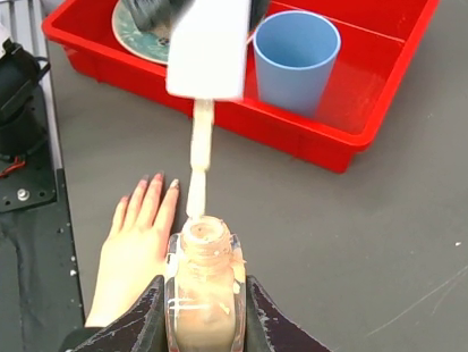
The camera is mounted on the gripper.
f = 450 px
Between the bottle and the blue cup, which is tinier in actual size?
The bottle.
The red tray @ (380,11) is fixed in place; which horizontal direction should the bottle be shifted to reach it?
Right.
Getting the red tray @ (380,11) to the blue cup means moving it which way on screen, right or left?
Left.
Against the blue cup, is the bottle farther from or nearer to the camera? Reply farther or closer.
Closer.
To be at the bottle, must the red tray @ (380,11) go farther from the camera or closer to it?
Closer.
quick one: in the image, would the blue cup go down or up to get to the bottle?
Down.
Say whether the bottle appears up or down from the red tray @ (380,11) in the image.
Down.
